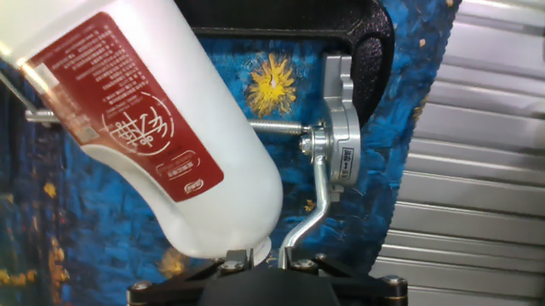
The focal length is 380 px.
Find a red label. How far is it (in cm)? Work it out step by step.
Location: (91, 79)
Edges: (61, 37), (179, 201)
Size in pixels = sqrt((179 - 61)^2 + (201 - 37)^2) = 202 px
True size: about 13.1 cm
Distance from the camera = focal length * true size / size in pixels = 380 * 13.1 / 202 = 24.6 cm
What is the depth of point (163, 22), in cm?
24.7
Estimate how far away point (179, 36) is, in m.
0.26
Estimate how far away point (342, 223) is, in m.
0.43
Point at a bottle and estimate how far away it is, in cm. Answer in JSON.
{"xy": [108, 55], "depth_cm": 23.3}
